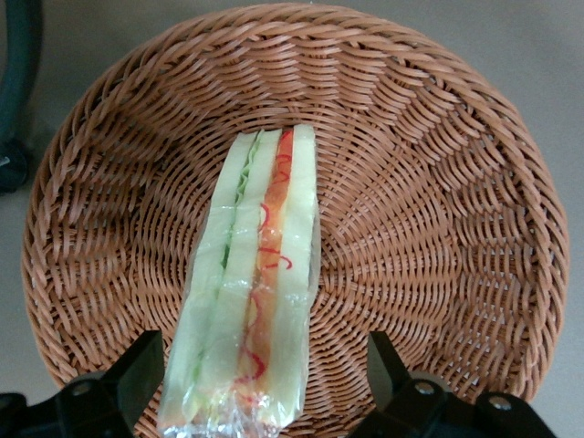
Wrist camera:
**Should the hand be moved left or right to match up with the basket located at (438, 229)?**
Right.

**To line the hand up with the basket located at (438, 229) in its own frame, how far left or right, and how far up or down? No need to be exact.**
Right: 10 centimetres, up: 4 centimetres.

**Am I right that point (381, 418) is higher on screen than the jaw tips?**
No.

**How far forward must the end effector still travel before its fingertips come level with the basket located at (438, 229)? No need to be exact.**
6 centimetres.

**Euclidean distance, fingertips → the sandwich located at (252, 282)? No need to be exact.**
4 centimetres.

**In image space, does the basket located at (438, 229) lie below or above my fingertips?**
Above.

